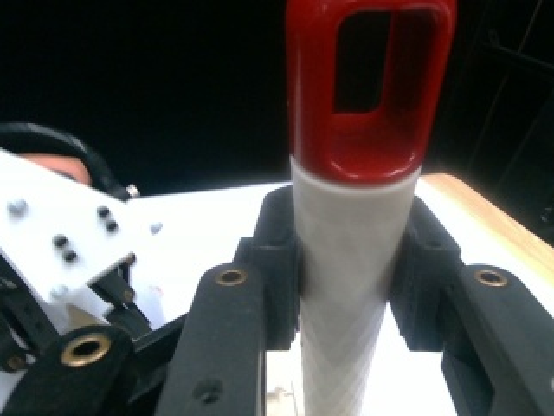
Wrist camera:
Question: What is the depth value of the surface at x=305, y=141? Answer in metres. Digits only.
Answer: 0.069

Question: Estimate depth: the surface at x=0, y=385. Answer in metres. Digits only.
Answer: 0.239

Question: camera distance: the surface at x=300, y=158 less than the surface at x=537, y=262?
Answer: Yep

Question: Distance between the surface at x=305, y=141 and the surface at x=300, y=158 please
Answer in metres. Digits only.
Answer: 0.004

Question: Which of the surface at x=328, y=380 and the surface at x=149, y=363 is at the front, depth-wise?
Answer: surface at x=149, y=363

Question: Please estimate how far the surface at x=328, y=380 lies from the surface at x=128, y=299. Answer in metres. Digits only.
Answer: 0.161

Question: Report the depth value at the surface at x=128, y=299. Answer in metres. Digits only.
Answer: 0.229

